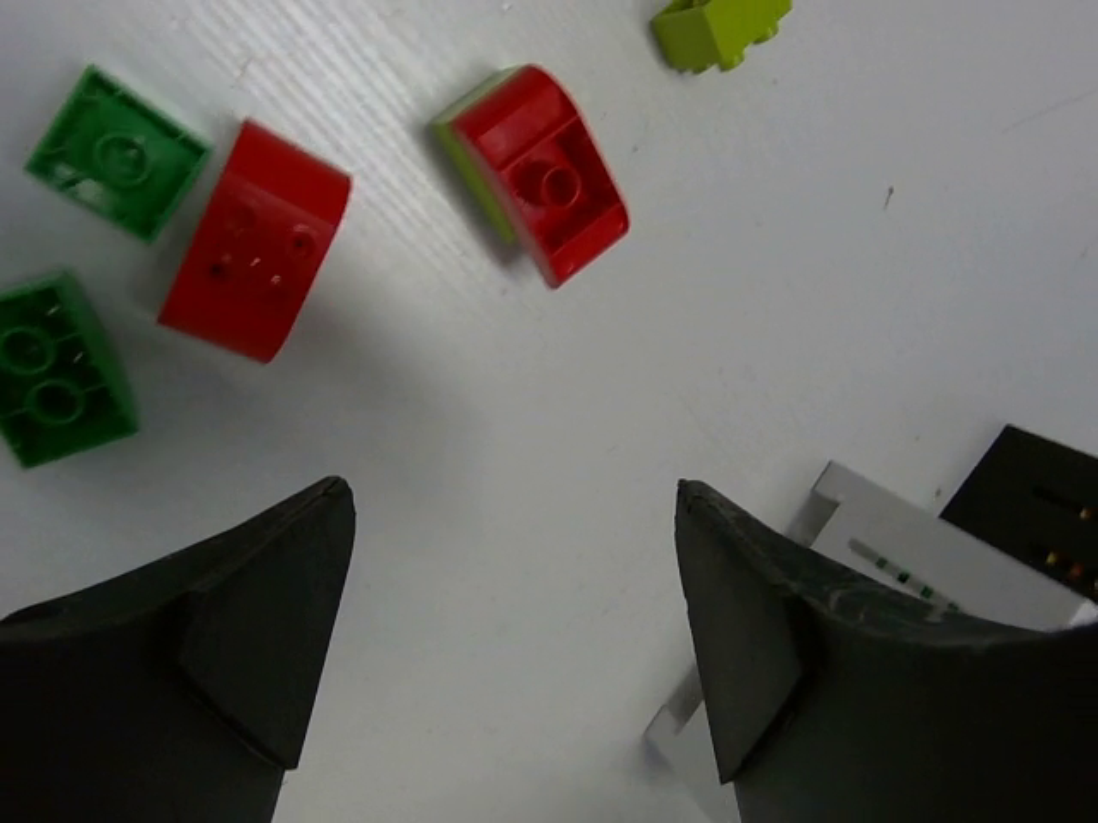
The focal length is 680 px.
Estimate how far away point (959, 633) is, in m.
0.065
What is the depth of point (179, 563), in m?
0.094
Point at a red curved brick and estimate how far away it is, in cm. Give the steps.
Position in the image: (258, 240)
Edges: (216, 344), (301, 149)
Span in the image = √((301 − 216)² + (344 − 149)²) = 213 px
True span ≈ 5.9 cm
Depth = focal length × true span ÷ span in the image = 680 × 5.9 ÷ 213 = 18.8 cm
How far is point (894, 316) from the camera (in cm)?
34.6
